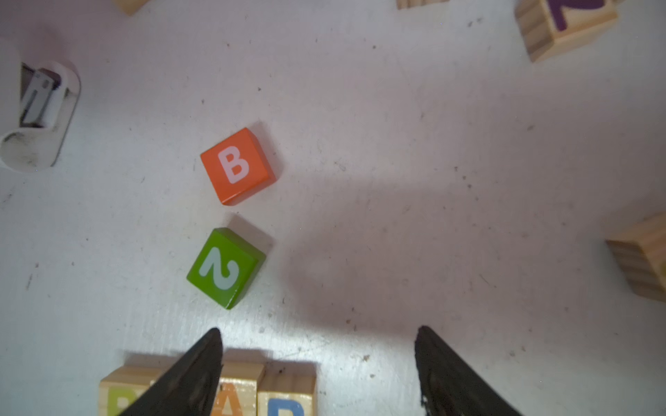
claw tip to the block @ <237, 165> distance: 0.10 m
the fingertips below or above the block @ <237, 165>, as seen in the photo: below
